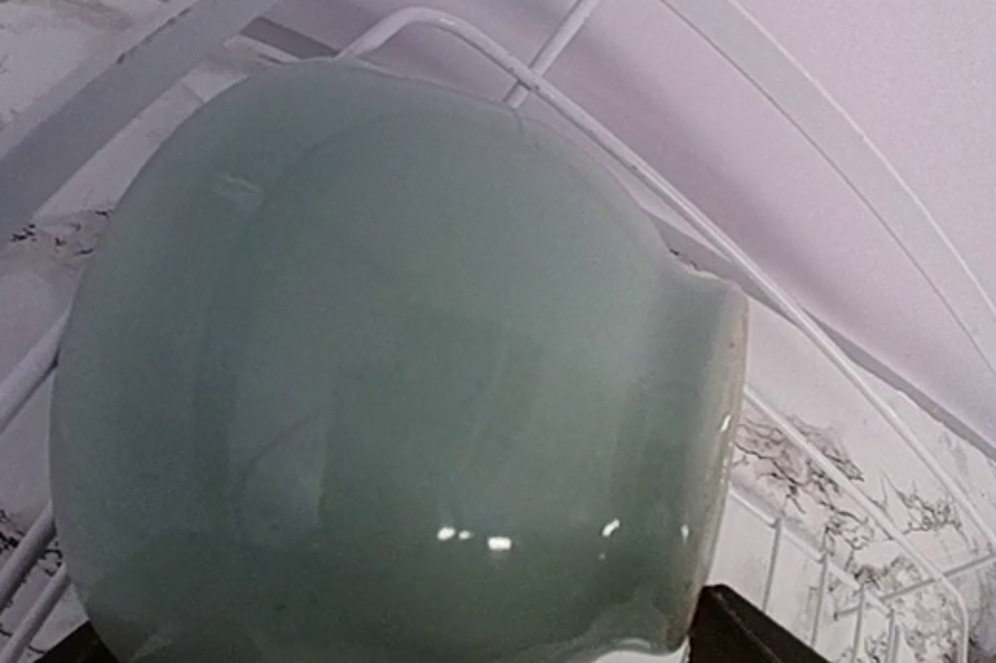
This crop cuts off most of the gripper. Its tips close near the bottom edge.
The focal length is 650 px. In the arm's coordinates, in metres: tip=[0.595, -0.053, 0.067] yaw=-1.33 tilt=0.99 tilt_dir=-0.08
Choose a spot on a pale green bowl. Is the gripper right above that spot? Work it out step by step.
Pale green bowl: pixel (398, 392)
Where the gripper would land: (424, 635)
Offset right in the image ≈ -0.024 m
Offset up in the image ≈ 0.022 m
Image right, in the arm's axes = (cos(yaw), sin(yaw)) = (cos(-1.33), sin(-1.33)) = (0.238, -0.971)
Image up, in the arm's axes = (-sin(yaw), cos(yaw)) = (0.971, 0.238)
Move = offset right * image right + offset up * image up = -0.024 * (0.238, -0.971) + 0.022 * (0.971, 0.238) = (0.016, 0.029) m
Goal = tip + move = (0.595, -0.053) + (0.016, 0.029) = (0.611, -0.024) m
Distance to move = sqrt(0.016^2 + 0.029^2) = 0.033 m
Lined up (within 0.02 m)? 0.033 >= 0.02, so no
